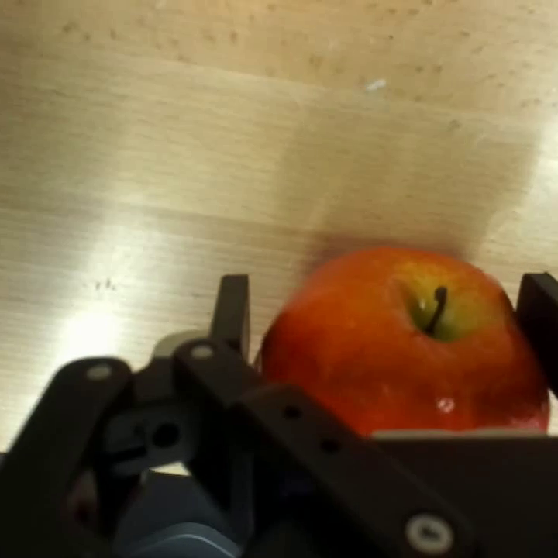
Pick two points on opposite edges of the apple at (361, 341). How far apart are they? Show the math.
Real size ≈ 6.7 cm
Opposite edges: (262, 344), (524, 337)
Size in the image = √((524 - 262)² + (344 - 337)²) = 262 px
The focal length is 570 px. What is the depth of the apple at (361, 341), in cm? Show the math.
Depth = focal length · real size / size in the image = 570 · 6.7 / 262 = 14.6 cm
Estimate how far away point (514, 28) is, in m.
0.146
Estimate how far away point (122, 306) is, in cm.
19.7
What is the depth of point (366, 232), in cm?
17.9
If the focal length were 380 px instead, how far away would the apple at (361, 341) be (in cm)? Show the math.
Depth = focal length · real size / size in the image = 380 · 6.7 / 262 = 9.7 cm
